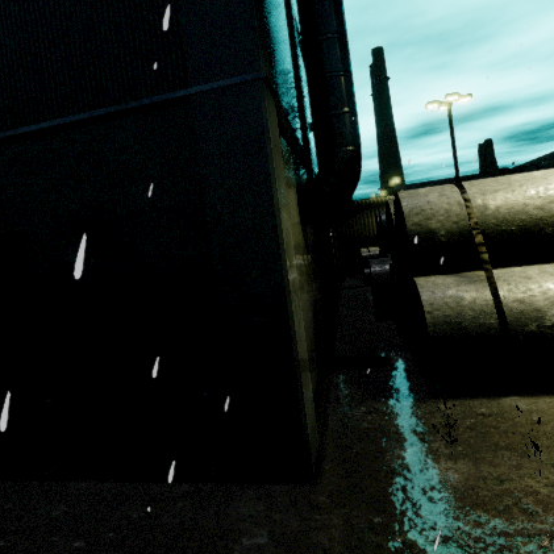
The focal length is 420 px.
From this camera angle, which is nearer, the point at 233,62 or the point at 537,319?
the point at 233,62

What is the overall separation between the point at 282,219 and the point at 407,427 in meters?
3.76

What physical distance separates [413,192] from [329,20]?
419 centimetres

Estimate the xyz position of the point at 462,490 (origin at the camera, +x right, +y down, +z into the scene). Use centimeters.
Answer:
(203, 234, 507)

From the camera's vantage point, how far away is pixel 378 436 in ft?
21.3

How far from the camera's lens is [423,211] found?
27.7 feet

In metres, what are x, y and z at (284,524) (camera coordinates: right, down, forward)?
(0.05, 2.62, 4.72)

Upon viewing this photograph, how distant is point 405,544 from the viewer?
14.1 feet

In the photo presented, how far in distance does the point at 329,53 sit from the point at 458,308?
5.94 meters

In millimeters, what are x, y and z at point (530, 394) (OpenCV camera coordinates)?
(4106, 1872, 7455)

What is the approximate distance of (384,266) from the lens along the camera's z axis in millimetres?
14369

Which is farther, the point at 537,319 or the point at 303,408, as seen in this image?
the point at 537,319

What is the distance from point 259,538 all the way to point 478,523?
2.17 metres

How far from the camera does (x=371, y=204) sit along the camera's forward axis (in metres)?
28.4

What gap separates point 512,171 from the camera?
81.9 meters

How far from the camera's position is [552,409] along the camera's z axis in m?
6.82

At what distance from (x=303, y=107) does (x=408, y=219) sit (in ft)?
20.3

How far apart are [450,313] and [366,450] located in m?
2.88

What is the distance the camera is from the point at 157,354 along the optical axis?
237 inches

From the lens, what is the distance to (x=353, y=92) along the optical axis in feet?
30.7
